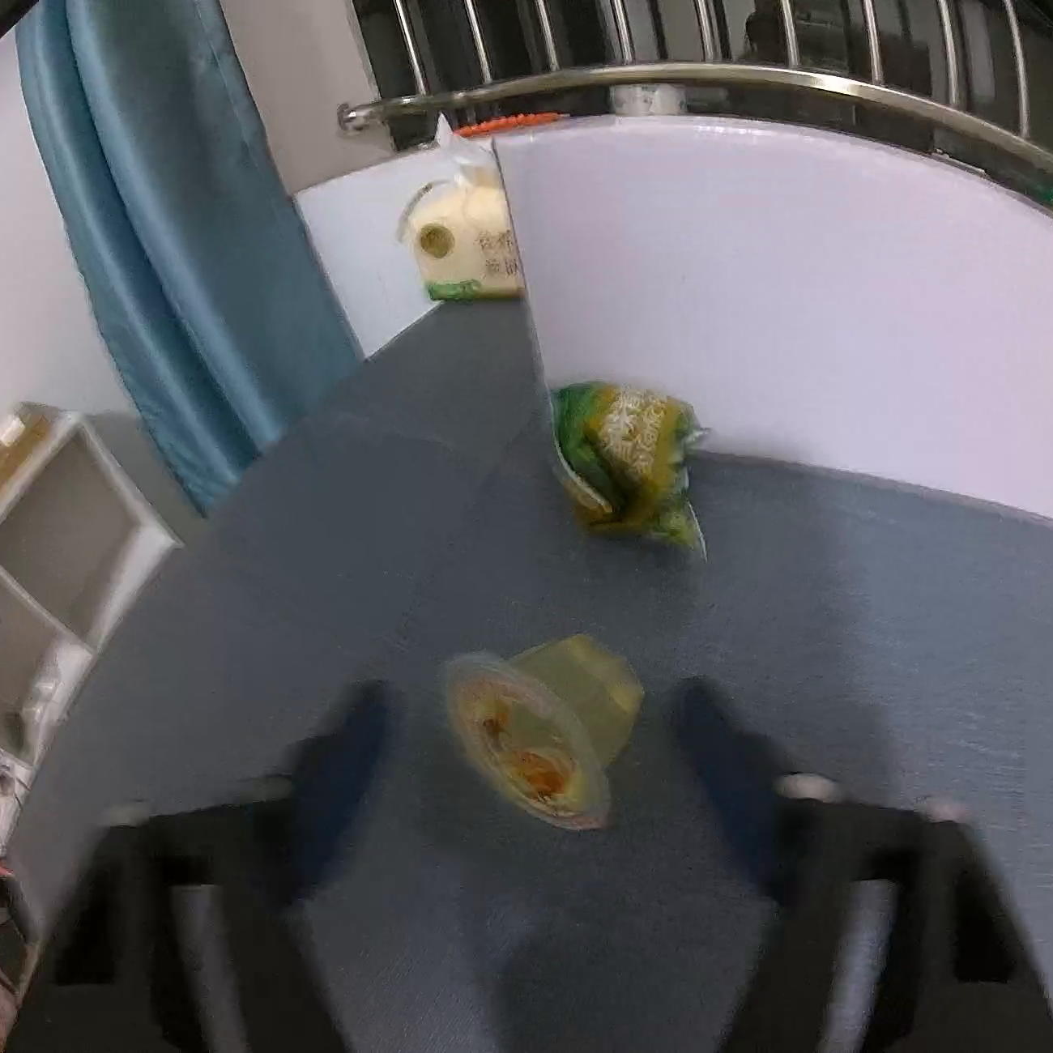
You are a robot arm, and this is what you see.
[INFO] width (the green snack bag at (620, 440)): 0.037 metres
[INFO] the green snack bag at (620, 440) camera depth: 0.140 metres
